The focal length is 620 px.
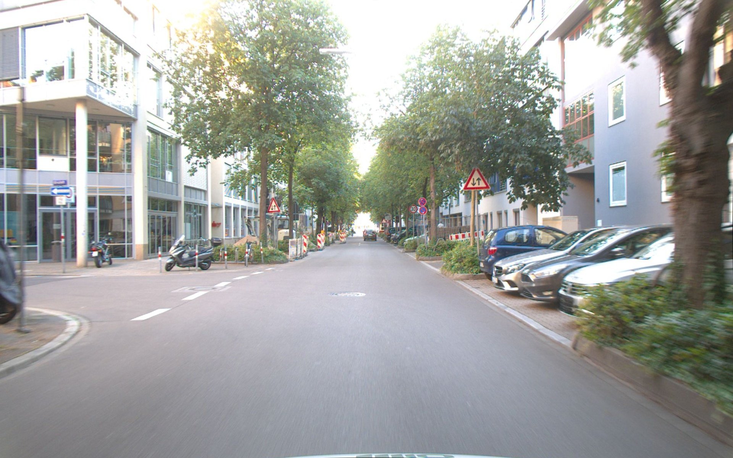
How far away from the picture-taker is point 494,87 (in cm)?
1810

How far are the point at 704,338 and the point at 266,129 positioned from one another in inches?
1047

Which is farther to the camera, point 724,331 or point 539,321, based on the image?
point 539,321

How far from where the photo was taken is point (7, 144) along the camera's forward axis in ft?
105

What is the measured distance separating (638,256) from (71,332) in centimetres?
881

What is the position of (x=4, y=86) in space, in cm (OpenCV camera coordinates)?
(-1578, -568, 2640)

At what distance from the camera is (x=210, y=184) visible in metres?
43.3

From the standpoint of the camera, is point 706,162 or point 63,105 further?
point 63,105

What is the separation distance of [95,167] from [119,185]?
7.08 ft

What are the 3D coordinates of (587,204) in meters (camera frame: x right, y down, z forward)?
(9.96, -0.92, 28.58)

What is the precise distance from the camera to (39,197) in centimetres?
2776

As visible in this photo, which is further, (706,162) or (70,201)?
(70,201)

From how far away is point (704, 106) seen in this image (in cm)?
646

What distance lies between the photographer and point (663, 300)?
7123 mm

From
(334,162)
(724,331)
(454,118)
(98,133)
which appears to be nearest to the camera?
(724,331)

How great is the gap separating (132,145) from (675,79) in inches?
1094

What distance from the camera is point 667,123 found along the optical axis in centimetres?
688

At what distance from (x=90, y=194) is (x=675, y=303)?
1097 inches

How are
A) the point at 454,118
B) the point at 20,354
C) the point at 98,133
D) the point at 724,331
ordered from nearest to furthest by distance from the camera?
the point at 724,331 < the point at 20,354 < the point at 454,118 < the point at 98,133

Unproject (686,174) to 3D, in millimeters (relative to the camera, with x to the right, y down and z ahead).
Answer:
(3356, -520, 6575)

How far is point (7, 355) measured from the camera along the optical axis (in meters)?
7.51

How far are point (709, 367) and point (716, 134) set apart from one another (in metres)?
2.45

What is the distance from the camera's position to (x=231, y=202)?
49.7m
